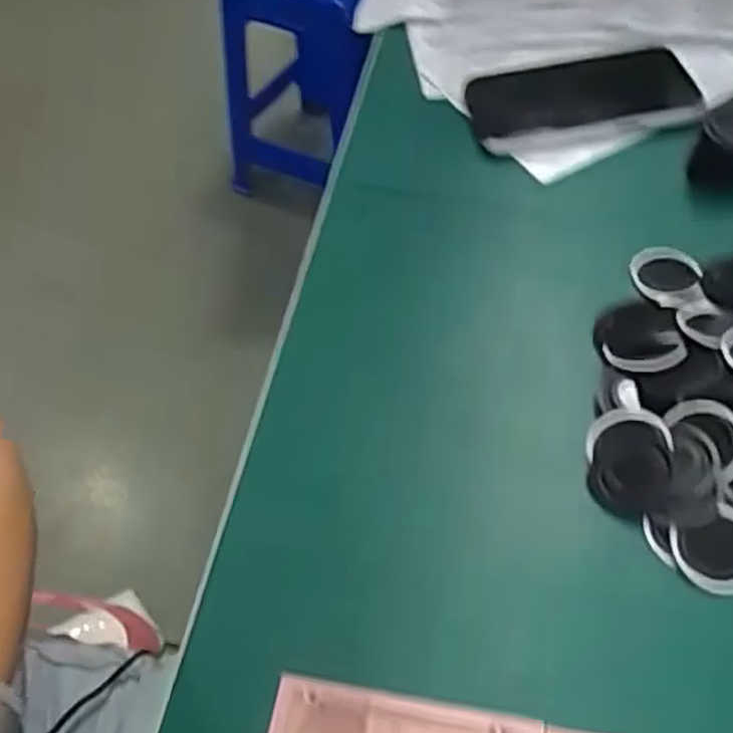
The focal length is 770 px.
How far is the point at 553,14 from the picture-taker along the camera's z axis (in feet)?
1.945

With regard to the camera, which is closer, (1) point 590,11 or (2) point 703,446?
(2) point 703,446

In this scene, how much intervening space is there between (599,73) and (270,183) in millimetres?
1209

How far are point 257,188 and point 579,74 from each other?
1240 mm

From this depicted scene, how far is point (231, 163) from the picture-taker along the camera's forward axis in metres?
1.738

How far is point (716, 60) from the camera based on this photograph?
56.5 cm

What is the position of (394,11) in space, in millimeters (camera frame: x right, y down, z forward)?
(21, -280, 633)

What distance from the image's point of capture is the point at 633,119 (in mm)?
521

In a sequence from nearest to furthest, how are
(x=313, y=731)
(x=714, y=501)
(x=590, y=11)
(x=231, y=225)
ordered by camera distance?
(x=313, y=731) < (x=714, y=501) < (x=590, y=11) < (x=231, y=225)

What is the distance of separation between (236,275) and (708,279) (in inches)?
61.09

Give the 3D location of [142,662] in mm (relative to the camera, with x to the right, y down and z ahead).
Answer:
(-140, 185, 470)

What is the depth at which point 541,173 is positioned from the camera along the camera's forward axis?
51.6 centimetres

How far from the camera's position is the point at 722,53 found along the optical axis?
0.563 metres

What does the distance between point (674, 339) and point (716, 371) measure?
0.107ft

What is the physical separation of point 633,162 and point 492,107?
0.103 metres

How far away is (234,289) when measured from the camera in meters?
1.916

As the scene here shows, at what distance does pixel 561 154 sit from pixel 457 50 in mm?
139

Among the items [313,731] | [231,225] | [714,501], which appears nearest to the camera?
[313,731]

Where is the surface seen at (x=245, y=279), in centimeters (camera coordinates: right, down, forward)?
(-29.5, -20.8, 189.3)

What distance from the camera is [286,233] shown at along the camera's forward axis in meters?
1.756

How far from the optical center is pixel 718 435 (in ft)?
1.208

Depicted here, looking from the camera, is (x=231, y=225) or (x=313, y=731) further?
(x=231, y=225)
